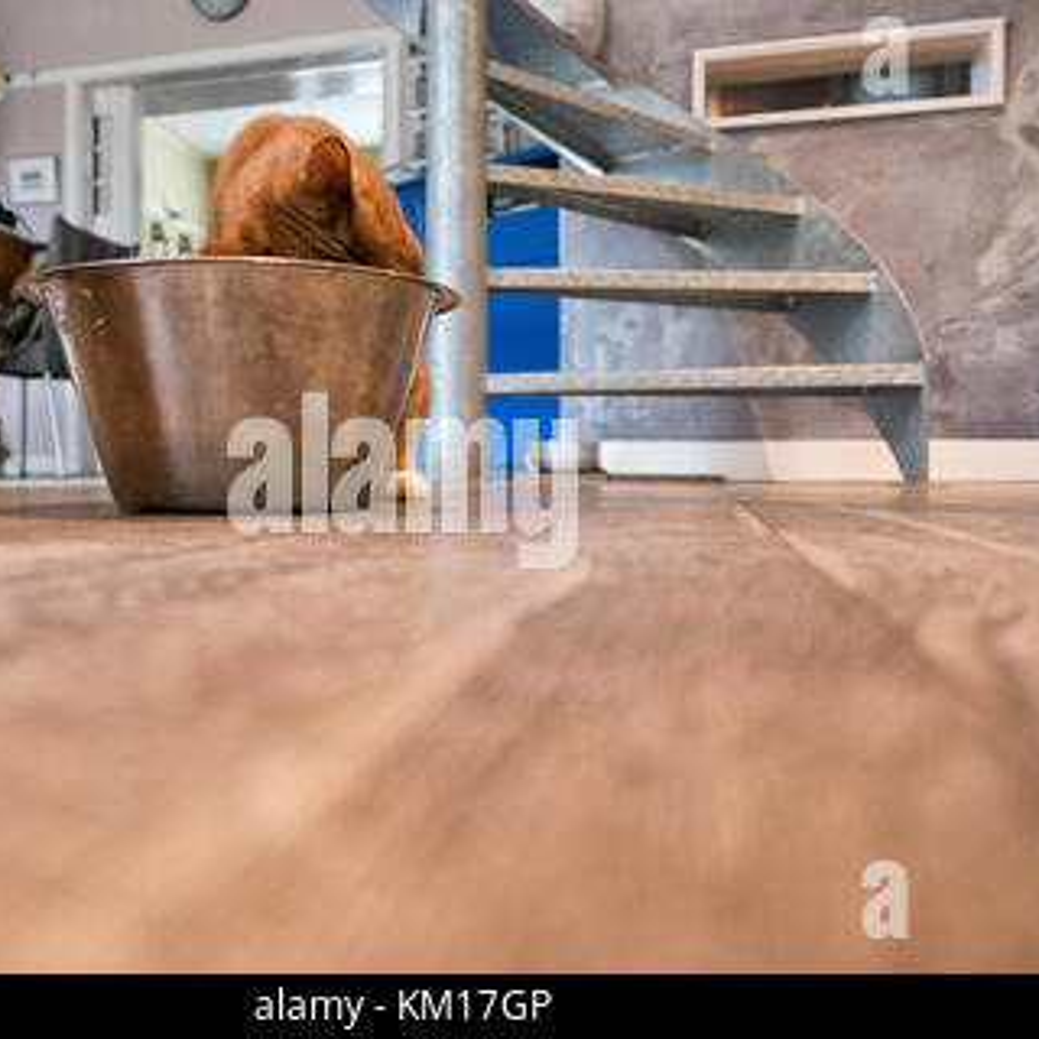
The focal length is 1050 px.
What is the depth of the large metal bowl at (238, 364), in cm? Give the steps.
Edges: (35, 296), (457, 296)
Actual size ≈ 35.0 cm
Size in pixels = 457 - 35 = 422 px
Depth = focal length * actual size / size in pixels = 1050 * 35.0 / 422 = 87.1 cm
